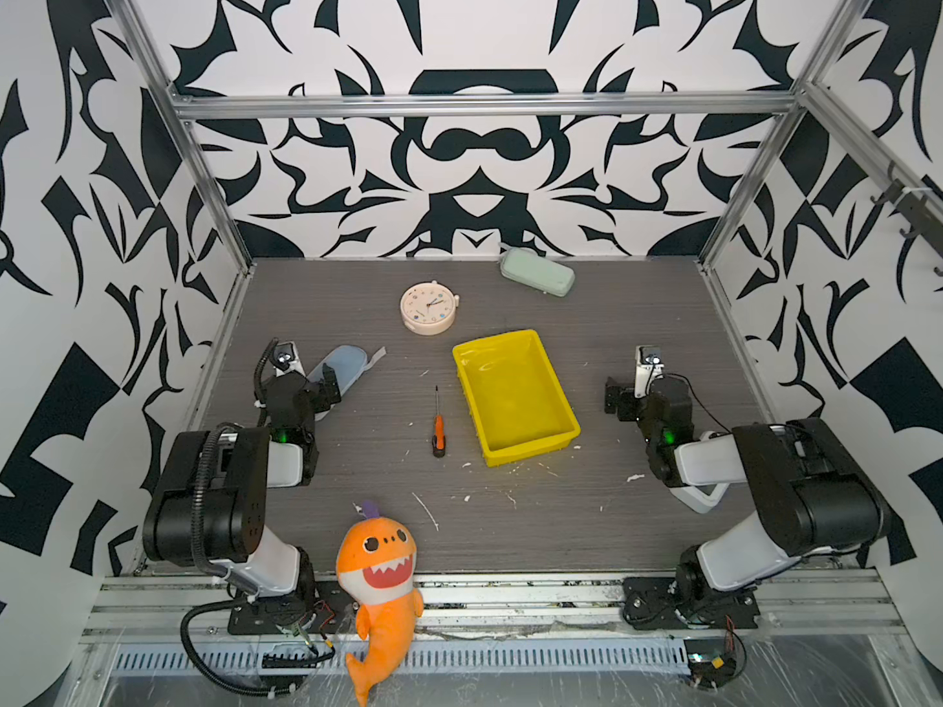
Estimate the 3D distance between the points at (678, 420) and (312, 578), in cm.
58.3
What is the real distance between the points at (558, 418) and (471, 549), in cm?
26.7
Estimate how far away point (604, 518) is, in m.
0.849
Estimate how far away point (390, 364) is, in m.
1.036
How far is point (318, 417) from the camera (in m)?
0.940
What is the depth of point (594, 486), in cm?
88.1
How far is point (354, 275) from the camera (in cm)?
121.8
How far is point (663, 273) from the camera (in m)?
1.227
